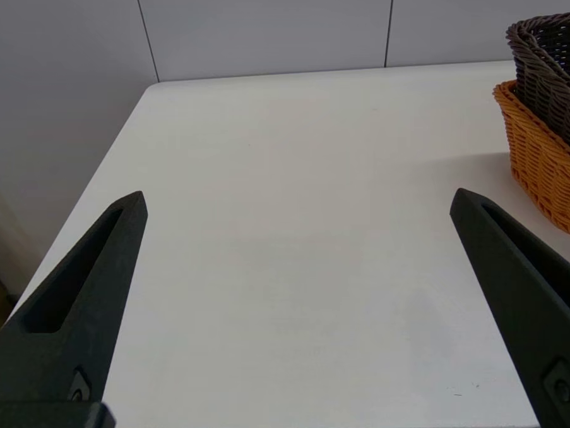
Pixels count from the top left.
[request] I'd like the distance from the camera to the spot at <403, 132>. Tell me briefly.
[reply] Roughly 54.9 centimeters from the viewpoint.
[request] Quick check: how far is the spot at <142, 313> from the spot at <445, 108>? Answer in a sentence.
[reply] My estimate is 49.7 centimeters.
[request] Estimate depth: the spot at <142, 313>. Tell me briefly.
[reply] About 33.9 centimeters.
